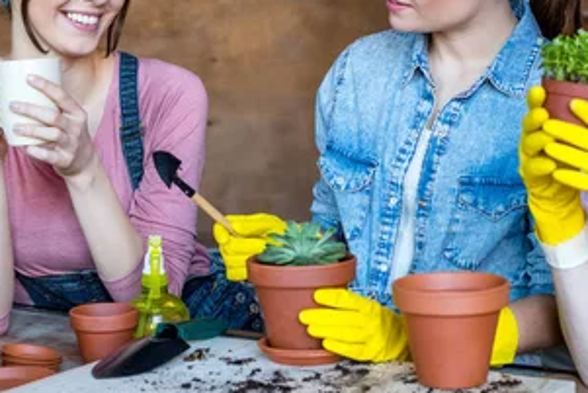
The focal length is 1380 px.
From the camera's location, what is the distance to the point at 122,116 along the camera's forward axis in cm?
251

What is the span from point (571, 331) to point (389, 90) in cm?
74

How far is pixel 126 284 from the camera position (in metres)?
2.34

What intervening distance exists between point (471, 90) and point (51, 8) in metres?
0.74

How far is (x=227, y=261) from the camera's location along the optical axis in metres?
1.98

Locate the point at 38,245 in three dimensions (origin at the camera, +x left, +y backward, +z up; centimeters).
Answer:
(45, -243, -9)

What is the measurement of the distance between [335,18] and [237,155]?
2.15 feet

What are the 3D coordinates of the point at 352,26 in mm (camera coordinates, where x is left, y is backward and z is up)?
(-230, -5371, 666)

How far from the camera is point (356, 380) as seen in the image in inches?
63.6

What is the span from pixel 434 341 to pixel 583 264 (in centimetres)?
27

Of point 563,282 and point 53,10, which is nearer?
point 563,282

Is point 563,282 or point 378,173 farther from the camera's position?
point 378,173

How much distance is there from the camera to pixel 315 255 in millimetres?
1685

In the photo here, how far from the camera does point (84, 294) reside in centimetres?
240

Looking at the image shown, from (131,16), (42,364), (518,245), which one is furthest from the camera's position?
(131,16)

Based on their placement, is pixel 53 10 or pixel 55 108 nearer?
pixel 55 108

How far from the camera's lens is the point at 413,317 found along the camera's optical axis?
154 cm

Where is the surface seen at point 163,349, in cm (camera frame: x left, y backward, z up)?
(16, -171, -19)

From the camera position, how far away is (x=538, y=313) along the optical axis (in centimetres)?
190

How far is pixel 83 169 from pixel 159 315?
37 centimetres

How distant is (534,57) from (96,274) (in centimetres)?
83

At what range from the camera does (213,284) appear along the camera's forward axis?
2.49m

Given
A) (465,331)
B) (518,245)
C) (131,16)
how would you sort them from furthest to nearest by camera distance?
(131,16) > (518,245) > (465,331)
